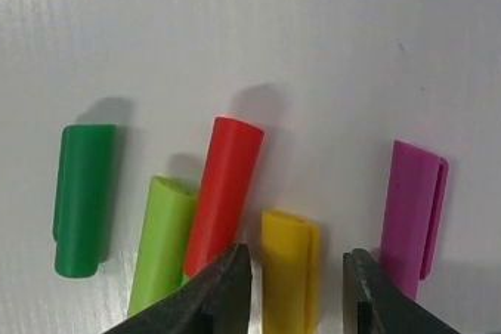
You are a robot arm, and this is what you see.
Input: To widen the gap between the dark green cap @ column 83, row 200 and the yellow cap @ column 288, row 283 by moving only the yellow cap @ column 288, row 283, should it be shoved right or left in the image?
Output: Right.
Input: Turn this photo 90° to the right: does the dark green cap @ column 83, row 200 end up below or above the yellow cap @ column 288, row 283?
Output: Above.
